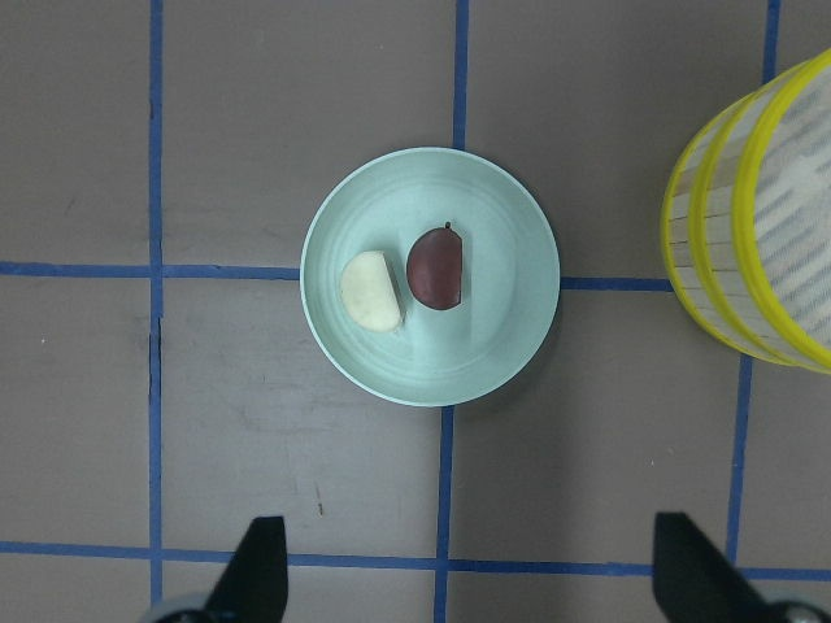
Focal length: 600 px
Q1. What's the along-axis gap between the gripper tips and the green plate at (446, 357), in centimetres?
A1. Ignoring sideways offset, the green plate at (446, 357) is ahead of the fingertips along the gripper's axis by 32.9 centimetres.

